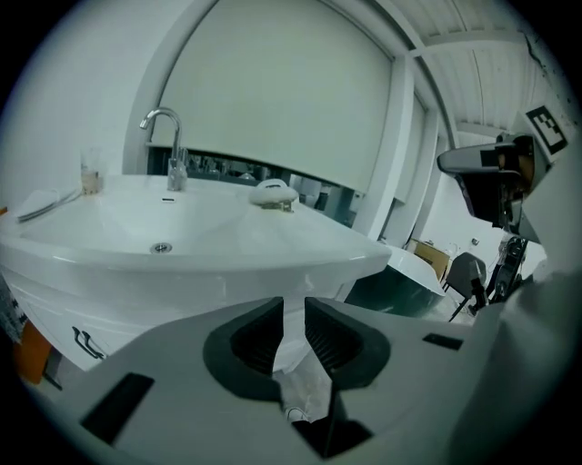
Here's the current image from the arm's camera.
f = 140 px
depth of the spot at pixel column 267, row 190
467 millimeters.

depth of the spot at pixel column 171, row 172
338 millimeters.

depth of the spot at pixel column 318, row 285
182 millimeters.

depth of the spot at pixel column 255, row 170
1270 millimeters.

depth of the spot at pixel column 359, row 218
1196 millimeters.

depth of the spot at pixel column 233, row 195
487 millimeters.

